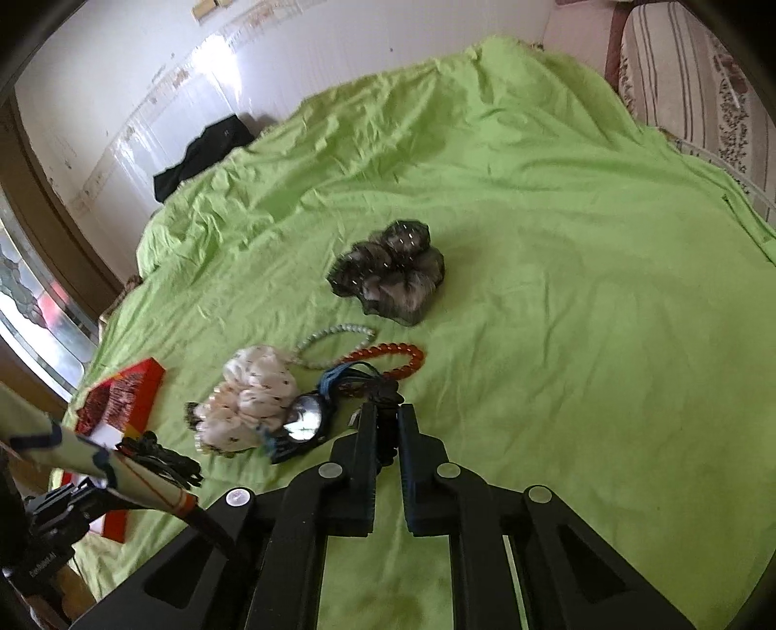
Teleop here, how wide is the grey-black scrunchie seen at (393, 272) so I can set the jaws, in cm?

7.7 cm

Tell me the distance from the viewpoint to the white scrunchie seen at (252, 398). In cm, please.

20.1 cm

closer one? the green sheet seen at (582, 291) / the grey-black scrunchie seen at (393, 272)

The green sheet

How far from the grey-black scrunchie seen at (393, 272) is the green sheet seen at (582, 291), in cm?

14.6 cm

